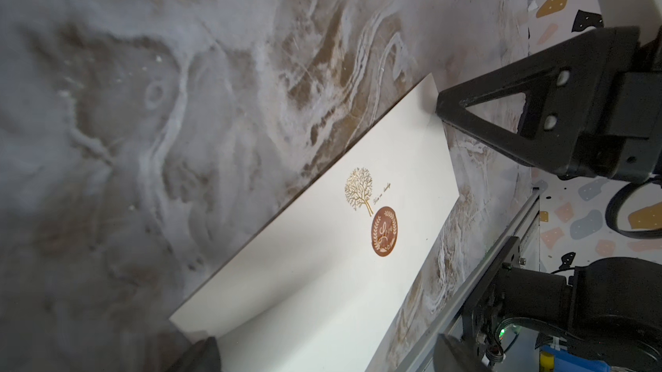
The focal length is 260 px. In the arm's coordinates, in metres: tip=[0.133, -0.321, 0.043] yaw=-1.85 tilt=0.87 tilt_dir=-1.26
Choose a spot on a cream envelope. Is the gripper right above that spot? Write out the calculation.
Cream envelope: pixel (299, 307)
Where the gripper would land: (279, 322)
Gap right in the picture ≈ 0.012 m
Gap up in the picture ≈ 0.003 m
Picture right, in the arm's axes = (cos(yaw), sin(yaw)) = (cos(-1.85), sin(-1.85)) = (-0.276, -0.961)
Picture up, in the arm's axes = (-sin(yaw), cos(yaw)) = (0.961, -0.276)
Move = gap right × picture right + gap up × picture up = 0.012 × (-0.276, -0.961) + 0.003 × (0.961, -0.276) = (0.000, -0.012) m
Goal = tip + move = (0.133, -0.321) + (0.000, -0.012) = (0.133, -0.333) m
Distance to move = √(0.000² + (-0.012)²) = 0.012 m
Lined up (within 0.02 m)? 0.012 < 0.02, so yes
